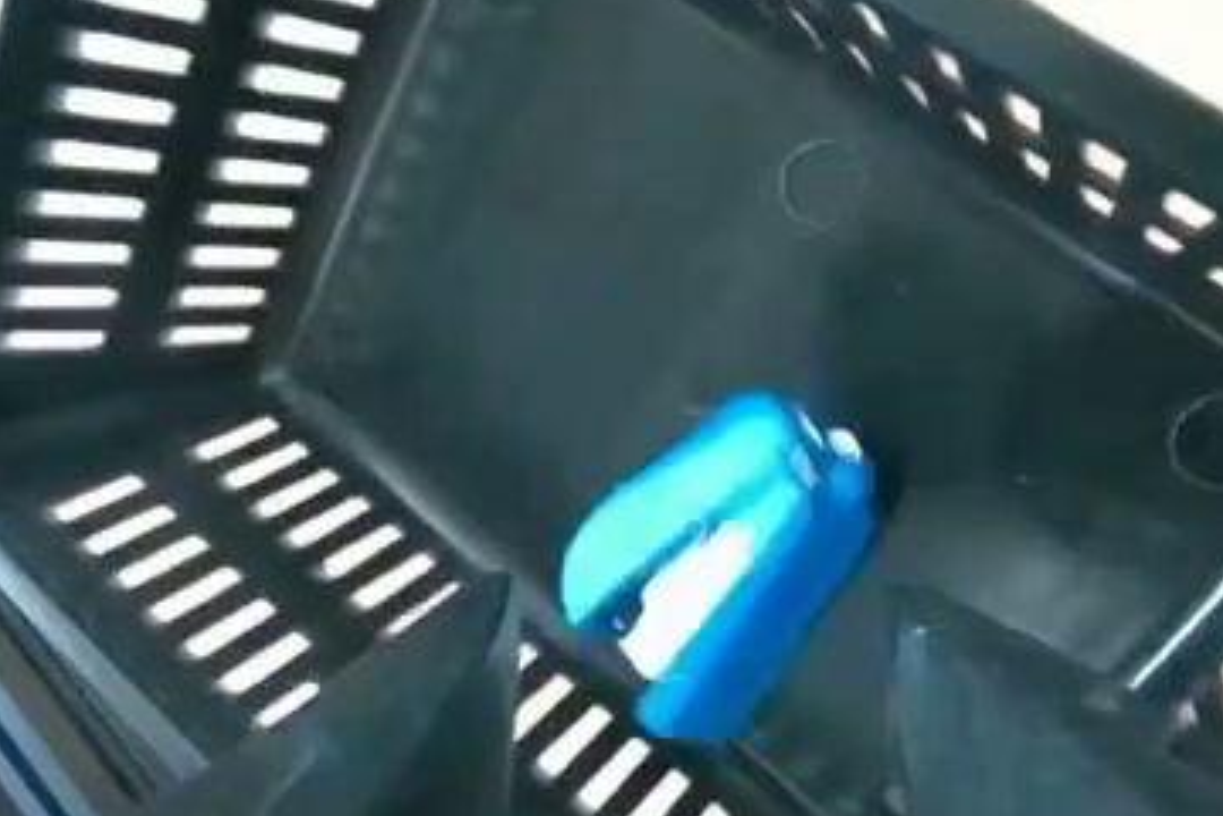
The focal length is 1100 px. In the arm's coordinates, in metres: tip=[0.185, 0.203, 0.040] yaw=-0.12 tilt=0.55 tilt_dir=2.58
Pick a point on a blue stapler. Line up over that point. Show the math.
Blue stapler: pixel (718, 552)
Spot straight below the gripper: (774, 579)
Gap right in the image ≈ -0.008 m
Gap up in the image ≈ 0.002 m
Image right, in the arm's axes = (cos(yaw), sin(yaw)) = (cos(-0.12), sin(-0.12)) = (0.993, -0.120)
Image up, in the arm's axes = (-sin(yaw), cos(yaw)) = (0.120, 0.993)
Move = gap right · image right + gap up · image up = -0.008 · (0.993, -0.120) + 0.002 · (0.120, 0.993) = (-0.008, 0.003) m
Target = tip + move = (0.185, 0.203) + (-0.008, 0.003) = (0.177, 0.206) m
Distance to move = √((-0.008)² + 0.003²) = 0.009 m
Lined up to begin with (within 0.02 m)? 0.009 < 0.02, so yes
